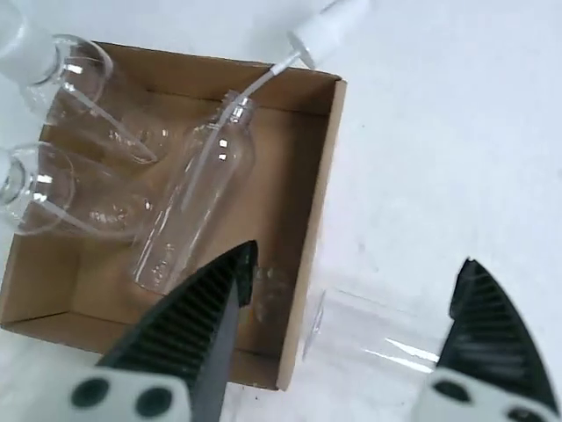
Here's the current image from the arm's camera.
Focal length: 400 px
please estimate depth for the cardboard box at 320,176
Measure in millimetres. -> I'd estimate 202 millimetres.
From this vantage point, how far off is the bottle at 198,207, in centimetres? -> Somewhere near 24.3 centimetres.
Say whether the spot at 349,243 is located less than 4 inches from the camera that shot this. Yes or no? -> no
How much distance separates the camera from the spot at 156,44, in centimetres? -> The depth is 27.3 centimetres.
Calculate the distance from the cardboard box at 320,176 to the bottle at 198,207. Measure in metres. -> Around 0.083 metres.
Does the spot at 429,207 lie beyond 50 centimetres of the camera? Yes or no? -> no
